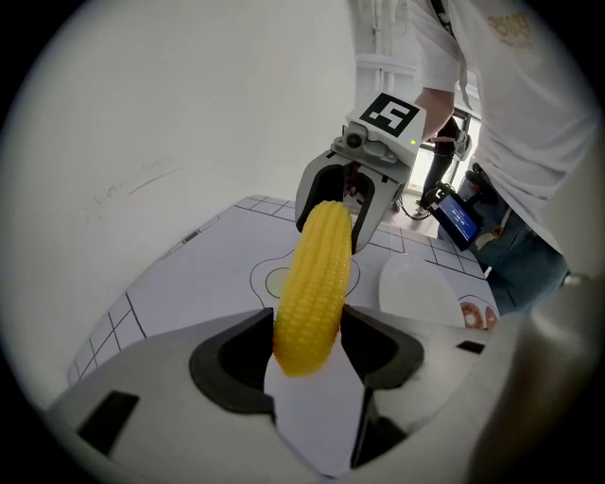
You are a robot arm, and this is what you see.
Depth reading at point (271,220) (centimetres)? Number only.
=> 28.7
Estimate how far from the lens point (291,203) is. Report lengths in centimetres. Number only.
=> 34.3
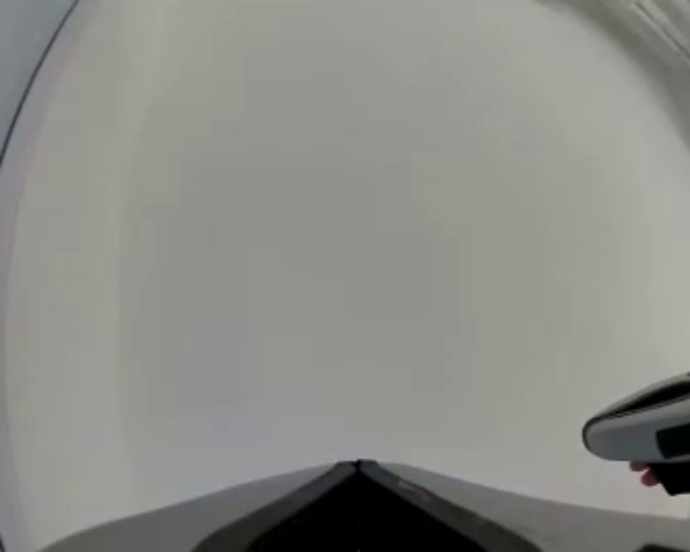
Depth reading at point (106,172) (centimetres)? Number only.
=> 43.9
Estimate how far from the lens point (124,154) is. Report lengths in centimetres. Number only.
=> 50.9
